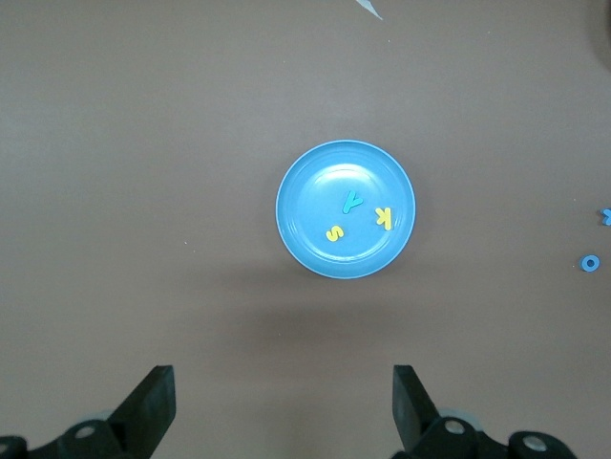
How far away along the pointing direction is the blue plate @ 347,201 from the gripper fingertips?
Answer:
0.383 meters.
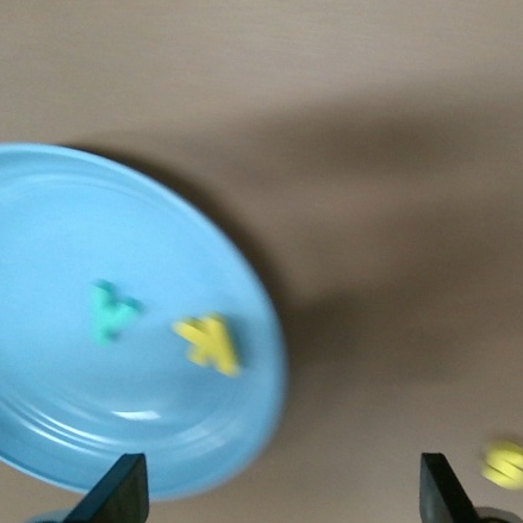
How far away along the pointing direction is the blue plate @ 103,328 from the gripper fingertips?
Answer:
0.073 meters.
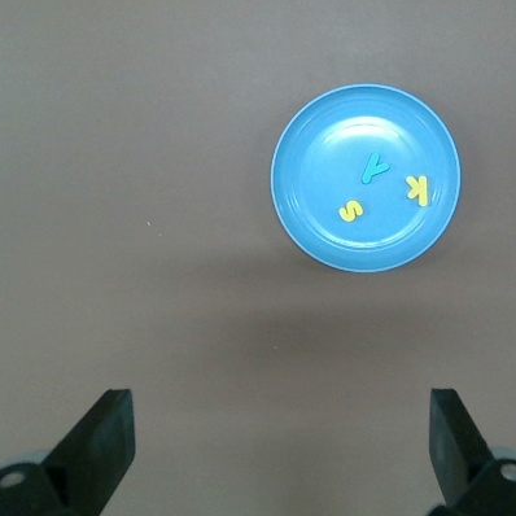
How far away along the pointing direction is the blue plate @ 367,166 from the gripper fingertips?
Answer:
0.382 meters.
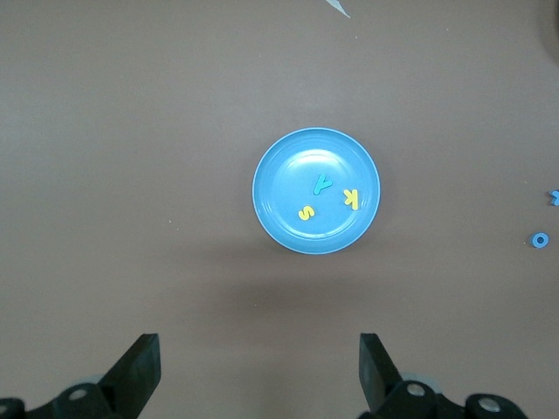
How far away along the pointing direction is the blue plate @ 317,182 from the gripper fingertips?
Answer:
0.384 meters.
